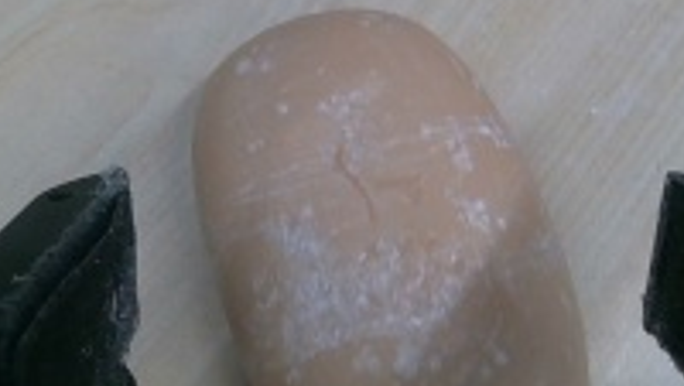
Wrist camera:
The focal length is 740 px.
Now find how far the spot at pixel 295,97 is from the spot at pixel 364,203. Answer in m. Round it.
About 0.02 m.

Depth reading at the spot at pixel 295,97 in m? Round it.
About 0.13 m.

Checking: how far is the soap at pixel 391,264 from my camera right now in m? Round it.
About 0.12 m.

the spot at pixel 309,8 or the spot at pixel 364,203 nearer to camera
The spot at pixel 364,203.

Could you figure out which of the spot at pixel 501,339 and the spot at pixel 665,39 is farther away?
The spot at pixel 665,39.

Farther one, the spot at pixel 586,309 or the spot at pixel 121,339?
The spot at pixel 586,309.

